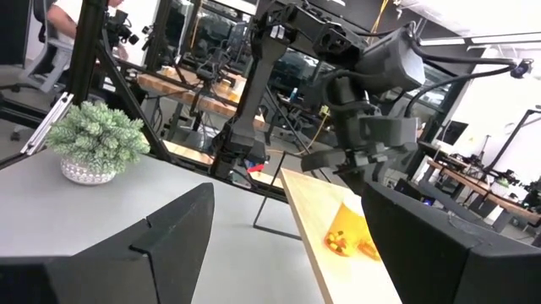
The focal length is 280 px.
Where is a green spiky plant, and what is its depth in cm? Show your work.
Location: (95, 138)
Edges: (87, 165), (114, 110)
Span in pixels = sqrt((114 - 87)^2 + (165 - 110)^2) = 61 px
Real span: about 10.9 cm
Distance = focal length * real span / span in pixels = 280 * 10.9 / 61 = 50.0 cm
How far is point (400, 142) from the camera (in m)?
0.328
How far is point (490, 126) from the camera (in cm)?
420.2
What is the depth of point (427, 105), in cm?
469.2
